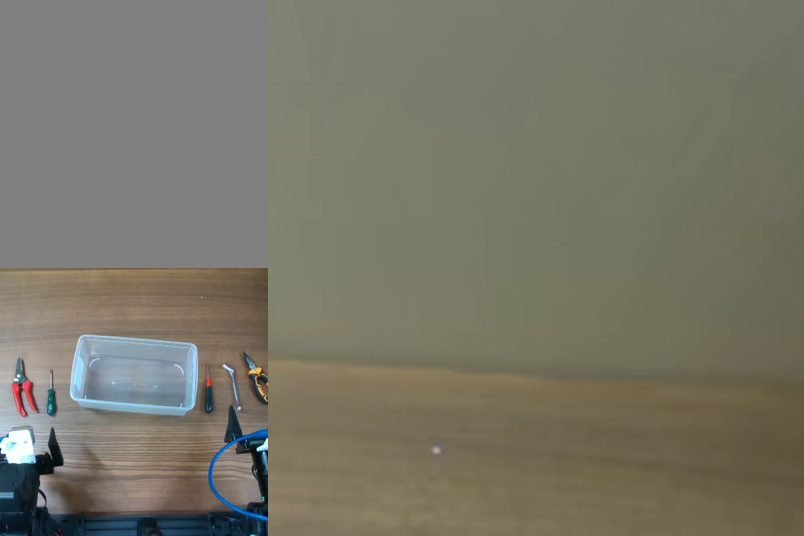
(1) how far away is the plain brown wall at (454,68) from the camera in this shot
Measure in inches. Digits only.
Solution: 23.0
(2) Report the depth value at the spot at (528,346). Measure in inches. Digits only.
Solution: 25.2
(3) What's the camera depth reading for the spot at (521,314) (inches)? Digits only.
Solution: 24.9
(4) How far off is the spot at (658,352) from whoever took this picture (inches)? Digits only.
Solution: 25.2
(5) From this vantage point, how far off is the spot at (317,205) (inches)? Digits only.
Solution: 24.1
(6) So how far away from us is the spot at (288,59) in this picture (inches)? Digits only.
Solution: 22.9
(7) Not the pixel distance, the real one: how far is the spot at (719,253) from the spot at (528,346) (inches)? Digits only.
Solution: 5.0
